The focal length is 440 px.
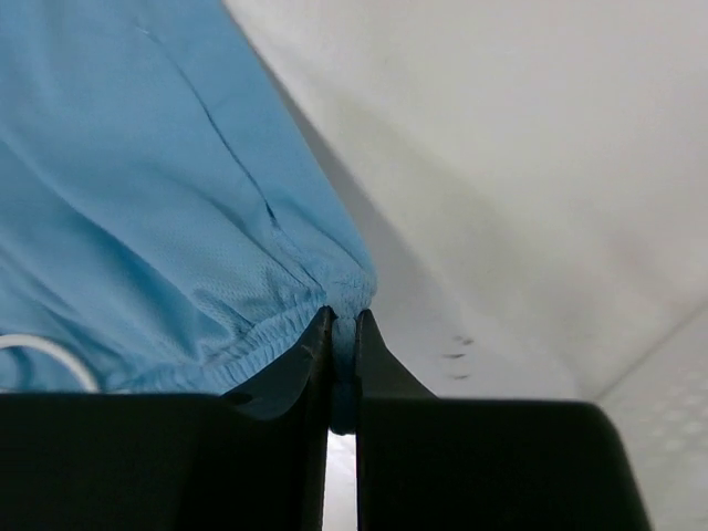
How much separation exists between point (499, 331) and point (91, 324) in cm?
21.4

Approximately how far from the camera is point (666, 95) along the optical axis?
22.8 centimetres

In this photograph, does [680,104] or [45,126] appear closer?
[45,126]

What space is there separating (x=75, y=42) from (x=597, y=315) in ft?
1.01

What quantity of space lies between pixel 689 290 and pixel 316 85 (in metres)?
0.24

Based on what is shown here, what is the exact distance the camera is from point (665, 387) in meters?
0.22

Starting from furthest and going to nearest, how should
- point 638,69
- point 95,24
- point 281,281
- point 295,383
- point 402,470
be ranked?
point 638,69, point 95,24, point 281,281, point 295,383, point 402,470

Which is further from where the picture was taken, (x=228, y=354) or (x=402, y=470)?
(x=228, y=354)

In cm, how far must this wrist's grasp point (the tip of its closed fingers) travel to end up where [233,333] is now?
6.3

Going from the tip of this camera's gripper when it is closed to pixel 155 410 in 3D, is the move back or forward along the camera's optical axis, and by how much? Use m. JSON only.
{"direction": "back", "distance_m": 0.116}

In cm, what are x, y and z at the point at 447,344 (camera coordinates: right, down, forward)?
(4.8, 4.8, 25.2)

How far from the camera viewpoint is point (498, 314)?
249 mm

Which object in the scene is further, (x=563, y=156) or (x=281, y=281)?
(x=563, y=156)

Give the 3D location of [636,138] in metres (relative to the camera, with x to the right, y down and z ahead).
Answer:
(0.147, -0.067, 0.231)

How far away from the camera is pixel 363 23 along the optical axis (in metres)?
0.22

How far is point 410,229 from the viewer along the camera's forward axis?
238 mm

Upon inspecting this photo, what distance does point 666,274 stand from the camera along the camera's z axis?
24.6 centimetres

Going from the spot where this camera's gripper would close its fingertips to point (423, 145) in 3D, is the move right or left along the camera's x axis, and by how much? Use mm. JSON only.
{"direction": "right", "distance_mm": 37}

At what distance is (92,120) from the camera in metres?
0.21

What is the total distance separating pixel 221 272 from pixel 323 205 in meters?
0.05

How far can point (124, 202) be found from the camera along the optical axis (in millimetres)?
203

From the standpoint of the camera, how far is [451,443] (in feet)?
0.10

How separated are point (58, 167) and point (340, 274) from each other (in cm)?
15.5

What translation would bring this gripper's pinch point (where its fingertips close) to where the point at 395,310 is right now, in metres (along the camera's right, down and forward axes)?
(0.024, 0.008, 0.098)

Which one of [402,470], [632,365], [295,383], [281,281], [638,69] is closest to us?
[402,470]

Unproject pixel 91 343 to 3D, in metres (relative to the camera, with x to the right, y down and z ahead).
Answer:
(-0.135, 0.040, 0.213)
